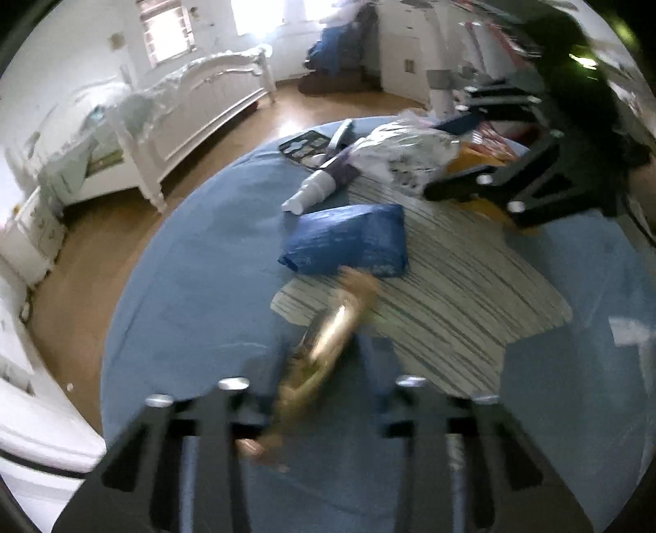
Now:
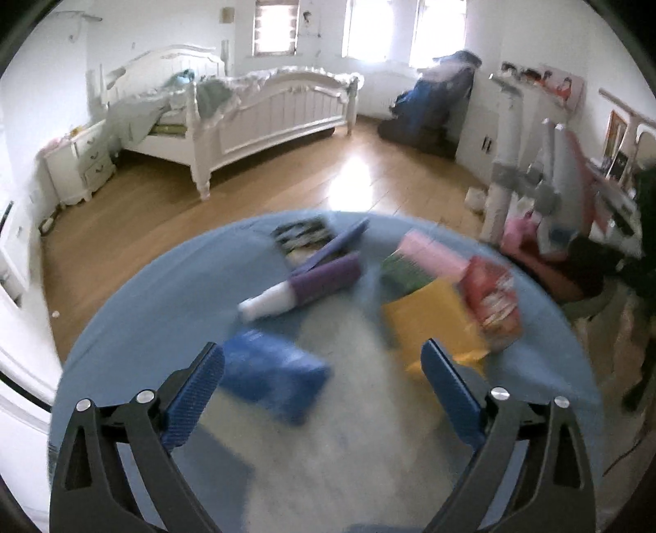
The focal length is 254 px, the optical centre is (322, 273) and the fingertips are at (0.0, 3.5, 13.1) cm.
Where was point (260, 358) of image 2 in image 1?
[342, 218]
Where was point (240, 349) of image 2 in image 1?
[315, 225]
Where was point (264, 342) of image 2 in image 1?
[335, 209]
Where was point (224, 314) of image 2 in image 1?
[268, 222]
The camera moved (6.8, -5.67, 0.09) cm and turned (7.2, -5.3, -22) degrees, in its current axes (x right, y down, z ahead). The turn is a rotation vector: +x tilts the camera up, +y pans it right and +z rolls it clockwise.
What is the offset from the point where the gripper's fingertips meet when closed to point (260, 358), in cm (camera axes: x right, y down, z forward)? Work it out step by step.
Match in image 1: (342, 218)
Lens distortion: small
Without the rotation = (342, 218) rotated by (-7.2, 5.3, 22) degrees = (378, 265)
Disparity in x = 378 - 260 = 118 px
Pixels from centre = 378 - 322 = 56 px
Depth = (focal length × move right - pixels from centre × move ahead) / disparity = (254 × 6.8 - 56 × 0.09) / 118 = (1727.2 - 5.04) / 118 = 1722.16 / 118 = 14.6 cm
Right of the camera ≈ -3.8 cm
Down from the camera ≈ 5.2 cm
From the fingertips = (right, down, depth) - fingertips = (-3.8, 5.2, 14.6) - (0.0, 3.5, 13.1) = (-3.8, 1.7, 1.5) cm
Between the fingers? no
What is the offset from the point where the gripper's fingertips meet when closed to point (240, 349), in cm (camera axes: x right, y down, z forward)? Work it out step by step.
Match in image 1: (315, 225)
Lens distortion: small
Without the rotation = (315, 225) rotated by (-7.2, 5.3, 22) degrees = (350, 262)
Disparity in x = 350 - 240 = 110 px
Pixels from centre = 350 - 322 = 28 px
Depth = (focal length × move right - pixels from centre × move ahead) / disparity = (254 × 6.8 - 28 × 0.09) / 110 = (1727.2 - 2.52) / 110 = 1724.68 / 110 = 15.7 cm
Right of the camera ≈ -5.4 cm
Down from the camera ≈ 5.1 cm
From the fingertips = (right, down, depth) - fingertips = (-5.4, 5.1, 15.7) - (0.0, 3.5, 13.1) = (-5.4, 1.6, 2.6) cm
Between the fingers? no
